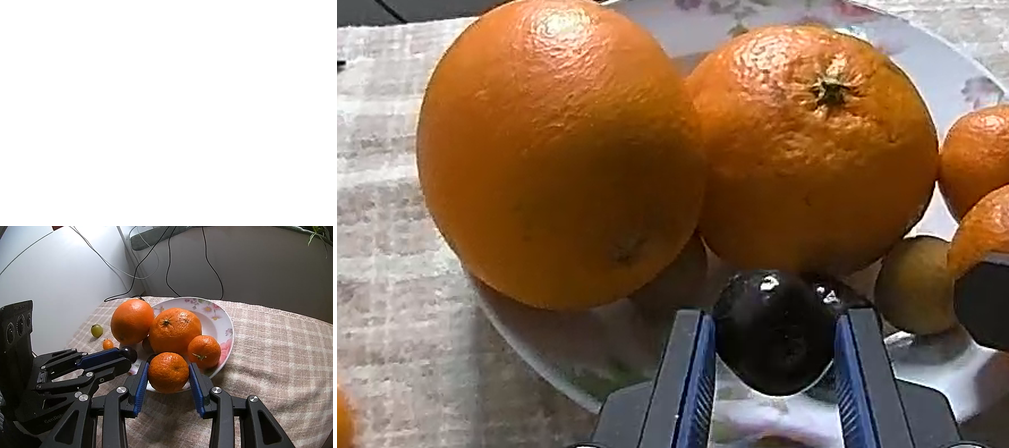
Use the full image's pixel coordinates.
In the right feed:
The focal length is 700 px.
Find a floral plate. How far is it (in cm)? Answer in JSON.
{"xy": [767, 424], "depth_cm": 14.4}
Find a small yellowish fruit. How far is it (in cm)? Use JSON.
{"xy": [917, 282], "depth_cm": 16.8}
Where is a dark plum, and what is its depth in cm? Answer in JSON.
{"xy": [778, 327], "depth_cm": 12.0}
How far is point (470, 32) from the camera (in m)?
0.14
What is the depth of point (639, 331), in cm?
17.1
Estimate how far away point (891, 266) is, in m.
0.17
